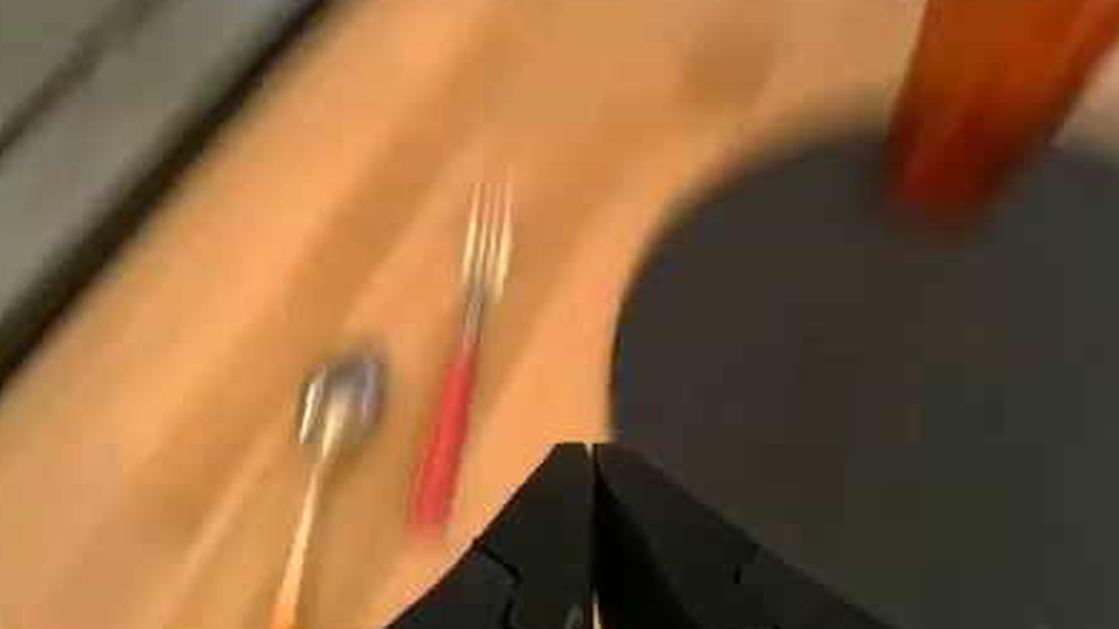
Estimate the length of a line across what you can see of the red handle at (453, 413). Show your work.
Actual size ≈ 10.2 cm
Opposite edges: (425, 528), (472, 339)
Size in pixels = √((472 - 425)² + (528 - 339)²) = 195 px
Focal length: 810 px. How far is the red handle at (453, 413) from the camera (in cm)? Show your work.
Distance from the camera = focal length × actual size / size in pixels = 810 × 10.2 / 195 = 42.4 cm
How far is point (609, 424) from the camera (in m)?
0.402
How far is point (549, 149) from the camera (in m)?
0.476
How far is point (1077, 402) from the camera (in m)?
0.389
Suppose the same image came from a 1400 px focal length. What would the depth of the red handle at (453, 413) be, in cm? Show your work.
Distance from the camera = focal length × actual size / size in pixels = 1400 × 10.2 / 195 = 73.2 cm
